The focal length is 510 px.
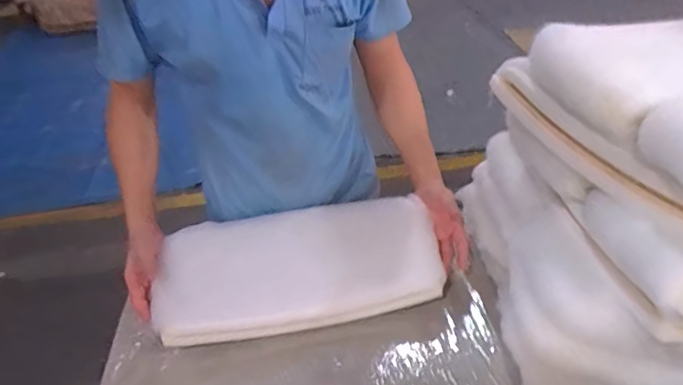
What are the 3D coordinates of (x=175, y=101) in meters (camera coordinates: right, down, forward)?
(-0.308, -0.170, 0.952)

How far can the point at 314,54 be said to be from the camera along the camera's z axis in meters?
0.822

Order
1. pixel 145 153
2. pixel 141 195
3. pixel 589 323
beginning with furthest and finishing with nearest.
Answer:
1. pixel 141 195
2. pixel 145 153
3. pixel 589 323

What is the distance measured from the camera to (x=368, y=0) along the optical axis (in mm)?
827

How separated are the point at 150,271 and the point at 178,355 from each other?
0.139 meters

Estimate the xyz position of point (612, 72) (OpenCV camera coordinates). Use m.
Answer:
(0.295, -0.131, 0.558)

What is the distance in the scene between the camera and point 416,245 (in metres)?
0.858

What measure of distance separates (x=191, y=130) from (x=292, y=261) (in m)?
0.338

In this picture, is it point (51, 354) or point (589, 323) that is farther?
point (51, 354)

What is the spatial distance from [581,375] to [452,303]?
1.013 feet

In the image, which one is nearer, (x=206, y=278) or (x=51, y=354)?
(x=206, y=278)

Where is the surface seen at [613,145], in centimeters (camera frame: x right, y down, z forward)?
(29.0, -5.0, 54.6)

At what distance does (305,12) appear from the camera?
2.583 feet

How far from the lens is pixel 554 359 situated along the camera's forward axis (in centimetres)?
63.3

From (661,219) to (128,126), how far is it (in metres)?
0.877

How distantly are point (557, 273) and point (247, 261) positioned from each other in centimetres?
48.9

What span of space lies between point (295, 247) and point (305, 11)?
389 millimetres

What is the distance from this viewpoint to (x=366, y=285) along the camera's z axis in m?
0.840

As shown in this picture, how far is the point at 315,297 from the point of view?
830 millimetres

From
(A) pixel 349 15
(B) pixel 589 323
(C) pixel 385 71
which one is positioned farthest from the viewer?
(C) pixel 385 71

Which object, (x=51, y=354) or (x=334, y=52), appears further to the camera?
(x=51, y=354)

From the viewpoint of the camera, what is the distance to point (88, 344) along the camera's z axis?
182.1 cm

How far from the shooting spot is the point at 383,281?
33.11 inches
